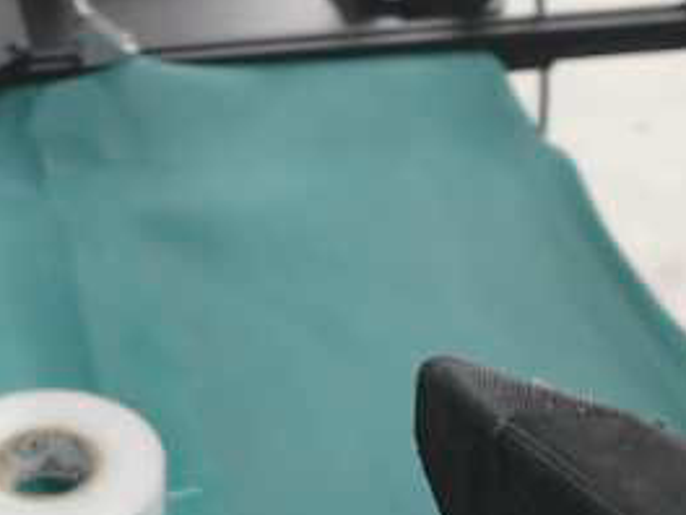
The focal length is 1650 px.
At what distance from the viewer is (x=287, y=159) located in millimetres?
751

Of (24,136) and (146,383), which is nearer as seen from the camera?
(146,383)

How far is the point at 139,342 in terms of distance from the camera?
0.623m

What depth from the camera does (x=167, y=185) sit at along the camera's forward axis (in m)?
0.723

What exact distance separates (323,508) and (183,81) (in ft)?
0.974

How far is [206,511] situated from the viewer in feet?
1.789

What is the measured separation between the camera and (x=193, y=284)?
2.166 ft

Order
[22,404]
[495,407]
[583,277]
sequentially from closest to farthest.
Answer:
[495,407] < [22,404] < [583,277]

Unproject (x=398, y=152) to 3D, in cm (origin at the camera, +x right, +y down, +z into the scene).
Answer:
(2.5, -4.8, 76.3)

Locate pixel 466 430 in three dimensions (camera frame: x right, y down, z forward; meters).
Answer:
(0.010, 0.015, 0.143)

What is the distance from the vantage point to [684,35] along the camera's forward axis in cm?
89.2

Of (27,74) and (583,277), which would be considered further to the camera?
(27,74)

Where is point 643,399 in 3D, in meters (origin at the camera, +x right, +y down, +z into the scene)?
(0.110, 0.052, 0.627)

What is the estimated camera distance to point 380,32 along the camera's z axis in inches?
33.63

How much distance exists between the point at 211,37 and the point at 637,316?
29.1 centimetres

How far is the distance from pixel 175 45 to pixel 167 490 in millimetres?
340

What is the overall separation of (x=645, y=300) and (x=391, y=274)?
10.2cm

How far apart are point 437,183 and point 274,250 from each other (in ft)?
0.314

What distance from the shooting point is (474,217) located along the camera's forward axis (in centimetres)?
72.3

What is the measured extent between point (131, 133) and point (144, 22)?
12.8 centimetres

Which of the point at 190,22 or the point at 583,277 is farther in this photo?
the point at 190,22

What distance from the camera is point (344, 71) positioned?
818 mm

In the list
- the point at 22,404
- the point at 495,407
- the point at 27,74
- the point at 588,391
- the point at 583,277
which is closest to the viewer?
the point at 495,407
